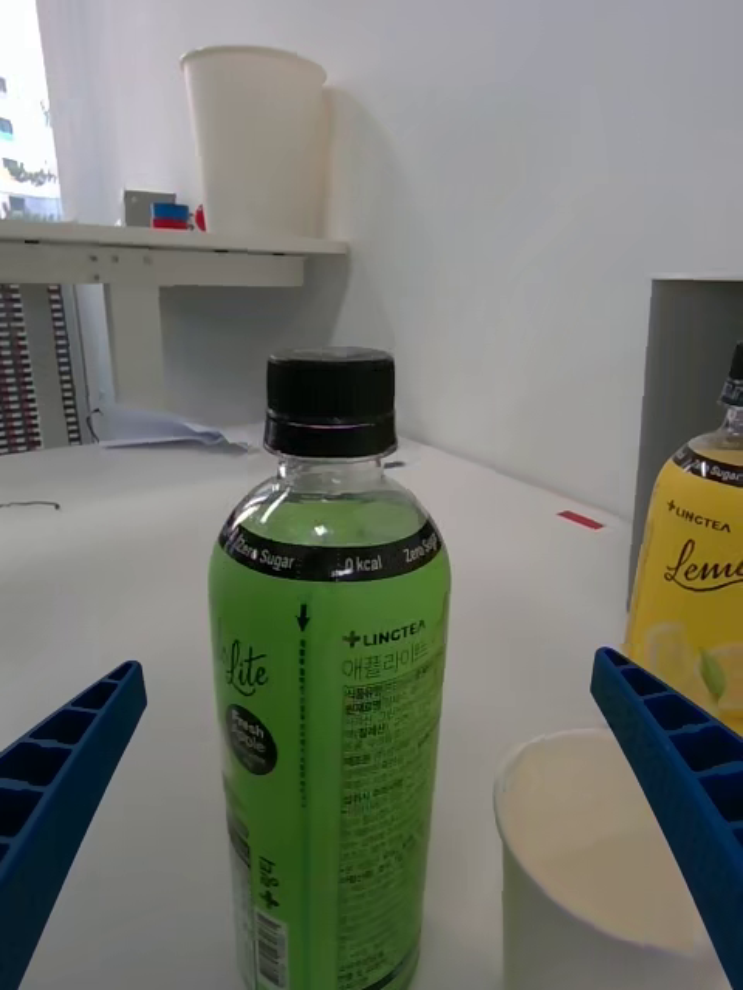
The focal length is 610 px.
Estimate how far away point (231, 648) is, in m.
0.143
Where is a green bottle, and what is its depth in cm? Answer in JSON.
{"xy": [330, 681], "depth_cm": 13.5}
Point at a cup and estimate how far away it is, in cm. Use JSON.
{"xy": [596, 867], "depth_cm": 16.6}
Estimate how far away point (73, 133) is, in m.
2.032
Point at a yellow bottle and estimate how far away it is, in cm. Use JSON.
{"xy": [692, 588], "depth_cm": 20.9}
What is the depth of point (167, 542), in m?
0.528
